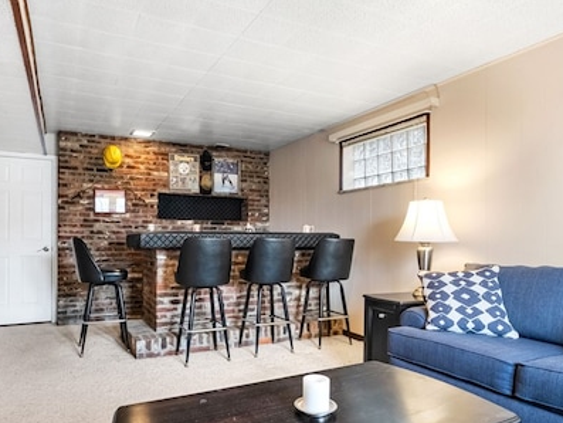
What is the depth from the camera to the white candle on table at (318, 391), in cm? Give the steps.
Opposite edges: (316, 373), (316, 415)
Actual size across the view ≈ 13.3 cm
Apparent size = 415 - 373 = 42 px
Focal length ≈ 430 px
Depth = focal length · actual size / apparent size = 430 · 13.3 / 42 = 136.2 cm
